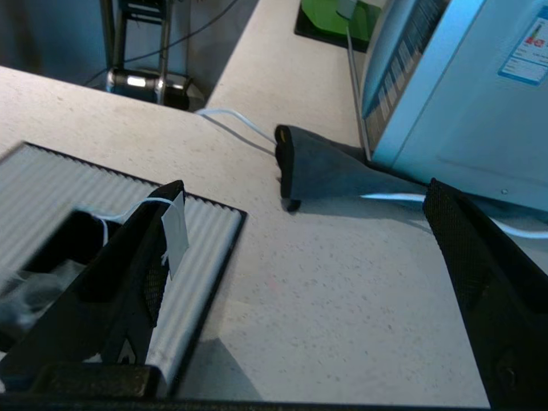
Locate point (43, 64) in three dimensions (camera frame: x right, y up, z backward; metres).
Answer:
(-1.019, 0.622, -1.635)

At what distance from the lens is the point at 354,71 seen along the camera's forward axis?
2.147 feet

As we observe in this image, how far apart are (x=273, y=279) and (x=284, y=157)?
14.2 cm

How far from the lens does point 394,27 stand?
44.6 cm

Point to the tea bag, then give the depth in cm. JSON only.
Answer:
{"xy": [21, 299], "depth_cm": 14.2}

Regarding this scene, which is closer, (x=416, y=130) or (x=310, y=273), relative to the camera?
(x=310, y=273)

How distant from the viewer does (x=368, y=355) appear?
1.037ft

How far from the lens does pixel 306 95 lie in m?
0.616

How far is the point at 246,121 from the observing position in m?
0.495

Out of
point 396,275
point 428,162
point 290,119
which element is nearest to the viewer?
point 396,275

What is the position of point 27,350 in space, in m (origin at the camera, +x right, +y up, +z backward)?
(-0.043, -0.025, -0.064)

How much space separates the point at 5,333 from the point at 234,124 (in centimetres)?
41.3

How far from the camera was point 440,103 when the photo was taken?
40.0 centimetres

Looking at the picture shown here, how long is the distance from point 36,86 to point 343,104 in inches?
17.69

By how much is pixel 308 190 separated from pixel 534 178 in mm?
289

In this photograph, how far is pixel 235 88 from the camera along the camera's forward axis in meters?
0.586

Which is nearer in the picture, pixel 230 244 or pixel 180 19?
pixel 230 244

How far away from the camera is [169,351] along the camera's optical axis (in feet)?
0.477

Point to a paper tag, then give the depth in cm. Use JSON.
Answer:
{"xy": [175, 229], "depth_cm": 10.8}
